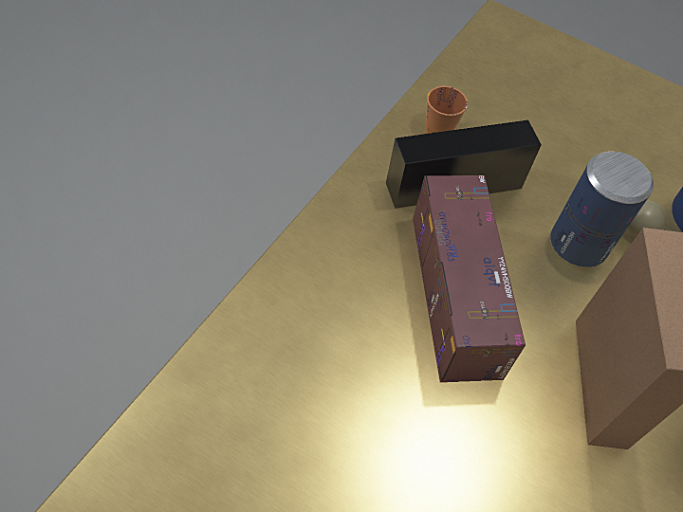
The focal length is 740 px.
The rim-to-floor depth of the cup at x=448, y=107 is 1.8 inches.
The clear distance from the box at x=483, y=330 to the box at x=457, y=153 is 0.7 inches.
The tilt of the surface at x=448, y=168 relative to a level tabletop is 90°.
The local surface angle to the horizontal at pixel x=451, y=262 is 0°.
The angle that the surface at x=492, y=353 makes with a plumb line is 0°.
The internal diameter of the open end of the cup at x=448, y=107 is 1.7 inches.
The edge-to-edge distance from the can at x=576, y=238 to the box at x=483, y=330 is 3.4 inches.
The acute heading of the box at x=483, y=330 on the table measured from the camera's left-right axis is 85°.
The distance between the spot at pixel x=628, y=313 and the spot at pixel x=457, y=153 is 9.7 inches.
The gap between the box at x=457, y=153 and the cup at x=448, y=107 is 1.7 inches.
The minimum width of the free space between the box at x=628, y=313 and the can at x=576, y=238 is 2.6 inches.
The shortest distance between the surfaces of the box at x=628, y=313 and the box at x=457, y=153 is 7.0 inches.
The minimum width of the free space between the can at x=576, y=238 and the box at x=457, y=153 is 2.4 inches.
